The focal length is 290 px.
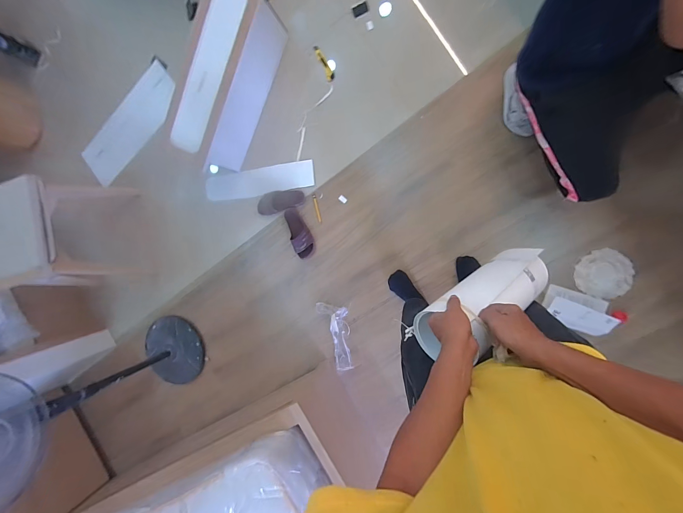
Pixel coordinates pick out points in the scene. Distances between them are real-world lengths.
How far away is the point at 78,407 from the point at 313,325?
148.1 centimetres

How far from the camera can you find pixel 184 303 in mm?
1535

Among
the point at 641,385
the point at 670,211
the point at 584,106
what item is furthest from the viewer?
the point at 670,211

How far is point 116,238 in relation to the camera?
162.2 cm

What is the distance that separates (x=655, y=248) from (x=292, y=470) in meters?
1.58

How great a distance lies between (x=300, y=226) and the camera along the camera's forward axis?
1.35 metres

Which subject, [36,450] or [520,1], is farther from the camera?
[520,1]

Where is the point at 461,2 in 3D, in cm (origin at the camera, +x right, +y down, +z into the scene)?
(47.2, -99.5, 115.4)

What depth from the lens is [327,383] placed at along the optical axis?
1328 mm

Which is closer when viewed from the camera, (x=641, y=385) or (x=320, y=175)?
(x=641, y=385)

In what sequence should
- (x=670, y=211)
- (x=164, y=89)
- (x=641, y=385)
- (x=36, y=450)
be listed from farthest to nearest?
1. (x=164, y=89)
2. (x=670, y=211)
3. (x=36, y=450)
4. (x=641, y=385)

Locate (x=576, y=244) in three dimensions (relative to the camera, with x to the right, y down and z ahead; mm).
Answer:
(862, -44, 1075)

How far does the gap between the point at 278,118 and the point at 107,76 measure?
1.42 m

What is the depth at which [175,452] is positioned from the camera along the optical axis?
4.832 ft

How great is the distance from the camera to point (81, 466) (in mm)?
1662

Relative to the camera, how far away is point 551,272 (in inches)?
43.87

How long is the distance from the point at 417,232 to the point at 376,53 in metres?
0.77

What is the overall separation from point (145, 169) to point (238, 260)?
64.0cm

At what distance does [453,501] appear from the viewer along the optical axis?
0.25 m

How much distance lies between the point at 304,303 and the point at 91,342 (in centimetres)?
115.2

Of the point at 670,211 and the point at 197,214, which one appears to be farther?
the point at 197,214

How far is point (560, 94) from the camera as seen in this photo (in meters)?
0.78

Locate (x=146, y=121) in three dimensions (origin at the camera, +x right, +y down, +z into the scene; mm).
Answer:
(-983, -676, 1477)
